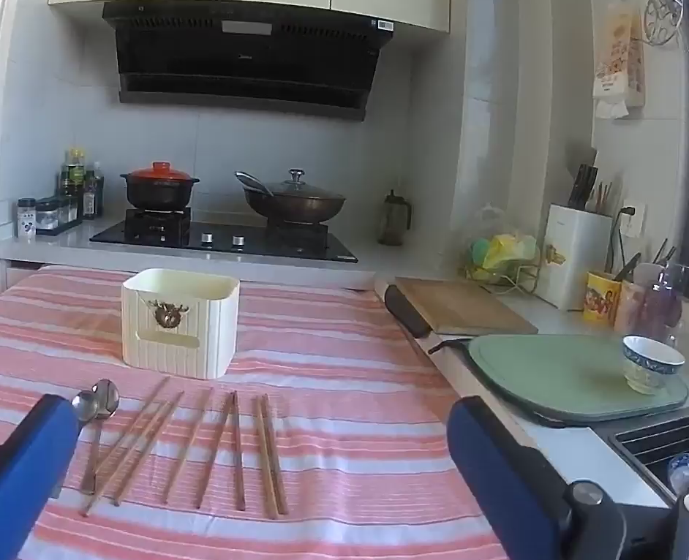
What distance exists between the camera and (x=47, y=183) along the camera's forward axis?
1223mm

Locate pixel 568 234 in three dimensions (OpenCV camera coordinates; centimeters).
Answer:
(56.4, -10.6, 101.7)

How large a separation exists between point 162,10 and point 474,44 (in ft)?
3.00

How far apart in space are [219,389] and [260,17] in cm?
106.2

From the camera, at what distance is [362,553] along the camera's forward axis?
1.151ft

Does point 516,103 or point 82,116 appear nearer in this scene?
point 516,103

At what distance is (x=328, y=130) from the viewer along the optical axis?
5.256 feet

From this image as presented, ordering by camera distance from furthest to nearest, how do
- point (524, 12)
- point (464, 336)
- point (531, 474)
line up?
point (524, 12)
point (464, 336)
point (531, 474)

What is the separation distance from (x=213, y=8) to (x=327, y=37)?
380 mm

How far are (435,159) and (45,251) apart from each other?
1180mm

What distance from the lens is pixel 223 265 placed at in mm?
1082

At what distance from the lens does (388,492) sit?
44.2cm

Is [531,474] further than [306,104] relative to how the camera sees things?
No

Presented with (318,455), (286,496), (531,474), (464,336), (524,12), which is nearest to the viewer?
(531,474)

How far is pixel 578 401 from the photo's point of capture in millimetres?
530

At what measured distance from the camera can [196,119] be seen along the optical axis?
149.6 centimetres

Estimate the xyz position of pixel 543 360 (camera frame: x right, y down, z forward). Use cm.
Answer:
(32.1, 12.8, 66.1)

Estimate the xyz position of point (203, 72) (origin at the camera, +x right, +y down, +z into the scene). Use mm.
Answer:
(-450, -697, 1334)

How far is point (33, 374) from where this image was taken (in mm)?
510

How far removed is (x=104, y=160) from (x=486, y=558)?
166.3cm

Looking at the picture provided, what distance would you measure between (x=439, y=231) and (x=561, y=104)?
52.6cm

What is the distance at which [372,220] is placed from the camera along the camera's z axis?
1.71m
